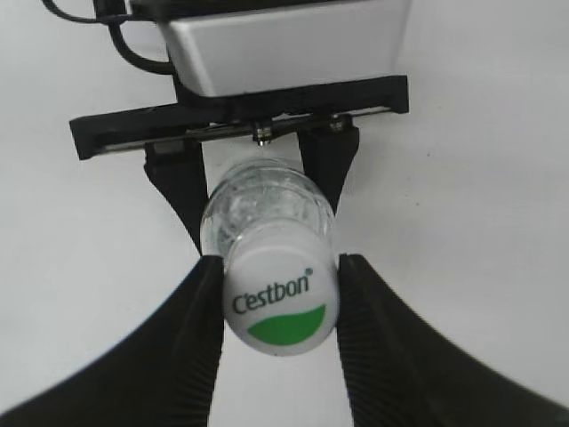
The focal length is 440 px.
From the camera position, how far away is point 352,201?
298mm

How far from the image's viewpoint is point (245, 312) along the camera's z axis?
10.7 centimetres

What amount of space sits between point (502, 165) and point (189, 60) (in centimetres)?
24.9

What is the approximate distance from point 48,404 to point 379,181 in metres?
0.258

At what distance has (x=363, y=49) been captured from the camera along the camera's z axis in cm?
13.1

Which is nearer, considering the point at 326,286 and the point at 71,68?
the point at 326,286

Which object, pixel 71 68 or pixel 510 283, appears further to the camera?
pixel 510 283

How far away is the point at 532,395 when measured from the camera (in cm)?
6.2

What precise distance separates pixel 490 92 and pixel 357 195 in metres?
0.111

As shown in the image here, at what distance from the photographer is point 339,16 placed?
125 millimetres

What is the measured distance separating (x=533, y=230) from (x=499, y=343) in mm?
84

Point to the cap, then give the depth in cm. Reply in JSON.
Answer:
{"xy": [280, 300], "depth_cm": 10.6}

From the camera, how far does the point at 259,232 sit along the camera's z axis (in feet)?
0.364

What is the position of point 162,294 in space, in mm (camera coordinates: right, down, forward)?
(-84, 65, 295)

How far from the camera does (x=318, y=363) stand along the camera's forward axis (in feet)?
1.007

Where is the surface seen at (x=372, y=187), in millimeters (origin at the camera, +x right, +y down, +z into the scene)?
(59, -7, 297)

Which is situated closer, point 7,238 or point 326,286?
point 326,286

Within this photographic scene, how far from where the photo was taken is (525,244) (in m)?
0.308
